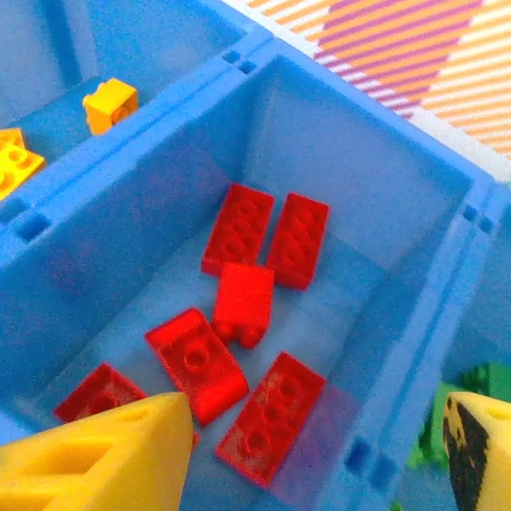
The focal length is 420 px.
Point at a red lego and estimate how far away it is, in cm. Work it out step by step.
Pixel: (256, 446)
Opposite edges: (239, 471), (308, 368)
Size in pixels = √((308 - 239)² + (471 - 368)²) = 124 px
Real size ≈ 6.4 cm
Distance = focal length · real size / size in pixels = 420 · 6.4 / 124 = 21.7 cm
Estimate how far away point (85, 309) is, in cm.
20.7
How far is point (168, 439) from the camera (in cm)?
8.0
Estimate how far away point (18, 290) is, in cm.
15.3
